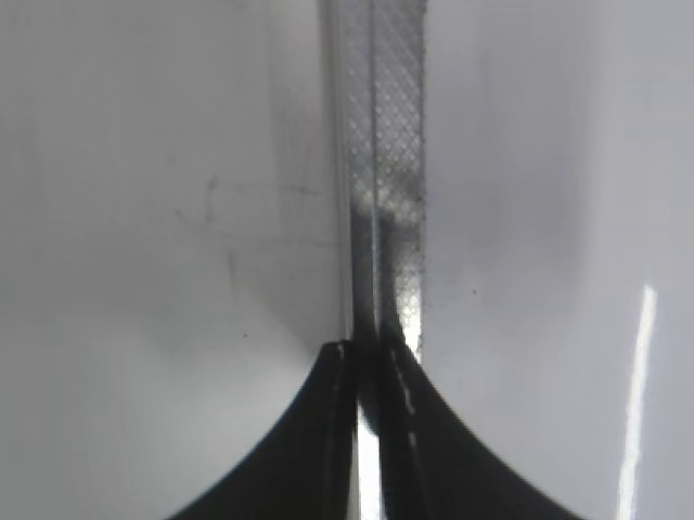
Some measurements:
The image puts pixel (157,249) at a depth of 4.6 in.
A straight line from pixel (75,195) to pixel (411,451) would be 3.4 in long.
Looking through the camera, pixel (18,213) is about 4.4 in away.
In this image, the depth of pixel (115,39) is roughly 4.2 in.
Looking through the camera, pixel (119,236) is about 4.6 in away.
